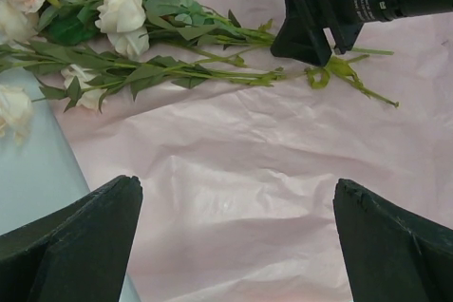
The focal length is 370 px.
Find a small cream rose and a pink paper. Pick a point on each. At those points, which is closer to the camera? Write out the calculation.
Small cream rose: pixel (6, 104), depth ≈ 28.1 cm
Pink paper: pixel (237, 262), depth ≈ 33.2 cm
Depths: 28.1 < 33.2
Answer: small cream rose
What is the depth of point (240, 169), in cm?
37.3
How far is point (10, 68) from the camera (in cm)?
34.6
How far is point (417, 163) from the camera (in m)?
0.45
